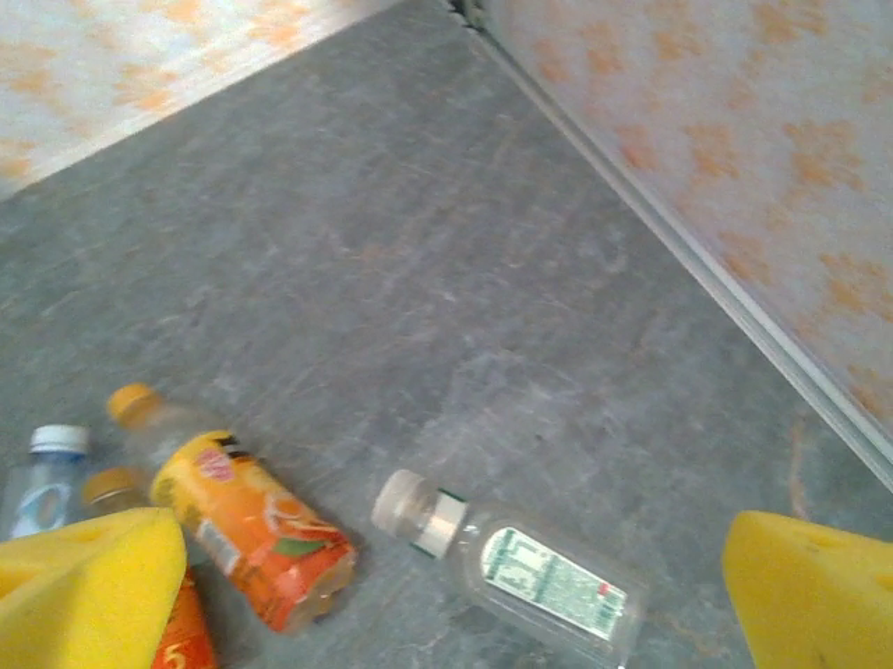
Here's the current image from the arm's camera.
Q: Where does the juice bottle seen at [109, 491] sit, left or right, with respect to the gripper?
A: Left
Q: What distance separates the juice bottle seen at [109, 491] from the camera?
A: Approximately 360 mm
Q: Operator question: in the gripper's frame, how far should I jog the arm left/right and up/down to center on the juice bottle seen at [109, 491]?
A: Left by 229 mm, then down by 182 mm
